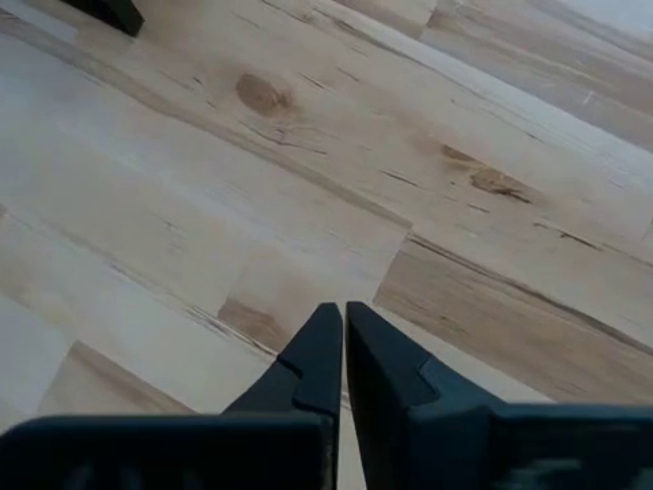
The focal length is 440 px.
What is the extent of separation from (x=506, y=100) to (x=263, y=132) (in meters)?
0.13

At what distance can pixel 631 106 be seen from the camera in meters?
0.23

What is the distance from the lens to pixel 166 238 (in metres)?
0.22

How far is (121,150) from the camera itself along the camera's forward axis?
8.92 inches

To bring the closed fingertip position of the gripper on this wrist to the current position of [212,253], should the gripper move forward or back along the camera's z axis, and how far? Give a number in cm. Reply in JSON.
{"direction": "forward", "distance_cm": 11.1}

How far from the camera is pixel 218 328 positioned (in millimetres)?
215

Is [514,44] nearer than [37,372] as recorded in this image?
No

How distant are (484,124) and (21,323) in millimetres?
257

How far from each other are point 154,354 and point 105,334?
2.7cm

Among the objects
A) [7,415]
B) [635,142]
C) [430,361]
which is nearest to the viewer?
[430,361]

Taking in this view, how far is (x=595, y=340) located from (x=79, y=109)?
28.7 cm

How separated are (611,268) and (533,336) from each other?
0.05 metres

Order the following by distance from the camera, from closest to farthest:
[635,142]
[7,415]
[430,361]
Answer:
[430,361] < [7,415] < [635,142]

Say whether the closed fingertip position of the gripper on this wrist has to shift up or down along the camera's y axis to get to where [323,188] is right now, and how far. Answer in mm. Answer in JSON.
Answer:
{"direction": "up", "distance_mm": 47}

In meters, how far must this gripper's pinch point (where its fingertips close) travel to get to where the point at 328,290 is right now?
0.11

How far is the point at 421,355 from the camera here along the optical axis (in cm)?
7.7

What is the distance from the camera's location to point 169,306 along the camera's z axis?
0.710 feet

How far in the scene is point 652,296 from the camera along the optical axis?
0.723 feet

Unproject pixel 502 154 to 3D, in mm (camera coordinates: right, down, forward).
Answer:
(88, -46, 228)

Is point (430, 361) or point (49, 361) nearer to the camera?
point (430, 361)

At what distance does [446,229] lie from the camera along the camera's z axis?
8.78 inches

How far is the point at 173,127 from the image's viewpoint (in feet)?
0.75

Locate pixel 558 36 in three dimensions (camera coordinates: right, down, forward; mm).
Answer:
(121, -109, 237)

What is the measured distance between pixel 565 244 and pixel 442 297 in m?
0.07

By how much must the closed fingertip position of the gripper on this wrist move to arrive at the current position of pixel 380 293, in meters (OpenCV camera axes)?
(0.022, 0.005, 0.109)

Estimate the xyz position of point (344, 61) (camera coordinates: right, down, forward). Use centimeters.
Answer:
(0.9, -9.7, 23.4)

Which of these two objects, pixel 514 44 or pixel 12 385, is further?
pixel 514 44
